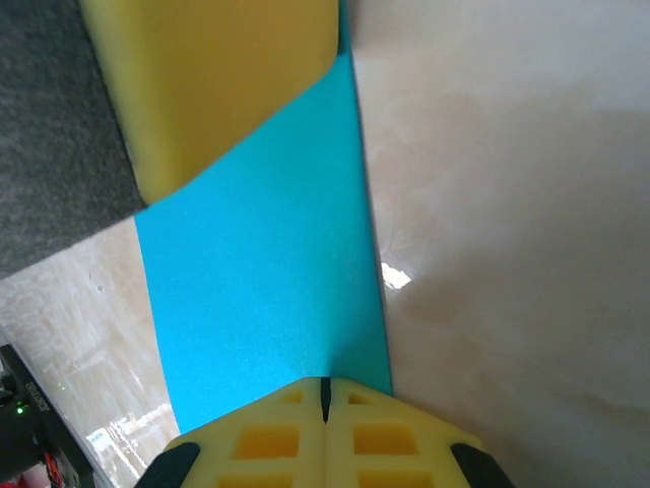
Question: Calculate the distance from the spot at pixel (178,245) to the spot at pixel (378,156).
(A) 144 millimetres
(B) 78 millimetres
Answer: (B) 78 millimetres

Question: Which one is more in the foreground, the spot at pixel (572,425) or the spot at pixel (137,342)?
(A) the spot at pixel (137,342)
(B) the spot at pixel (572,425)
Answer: (B) the spot at pixel (572,425)

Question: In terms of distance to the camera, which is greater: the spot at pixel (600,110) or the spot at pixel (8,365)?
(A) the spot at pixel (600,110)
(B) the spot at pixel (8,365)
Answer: (B) the spot at pixel (8,365)

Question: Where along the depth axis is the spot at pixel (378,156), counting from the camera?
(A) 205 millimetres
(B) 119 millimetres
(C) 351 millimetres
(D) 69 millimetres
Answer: (D) 69 millimetres

